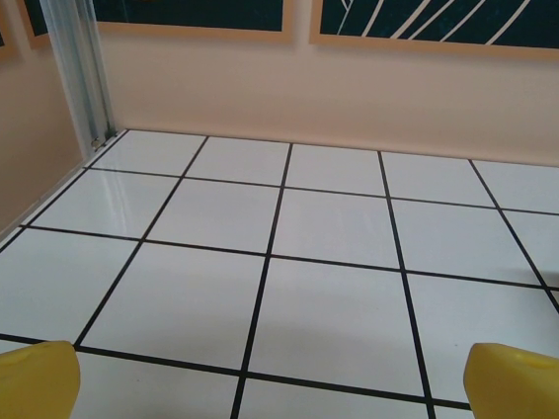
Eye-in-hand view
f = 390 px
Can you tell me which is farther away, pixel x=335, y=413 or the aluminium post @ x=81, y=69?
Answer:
aluminium post @ x=81, y=69
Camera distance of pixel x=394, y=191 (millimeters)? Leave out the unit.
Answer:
379
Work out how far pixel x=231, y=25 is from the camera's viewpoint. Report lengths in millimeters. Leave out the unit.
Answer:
435
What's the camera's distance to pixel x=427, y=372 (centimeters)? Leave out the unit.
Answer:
21.9
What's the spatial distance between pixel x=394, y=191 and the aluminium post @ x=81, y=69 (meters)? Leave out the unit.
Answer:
0.381
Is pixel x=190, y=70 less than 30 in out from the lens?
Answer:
Yes.
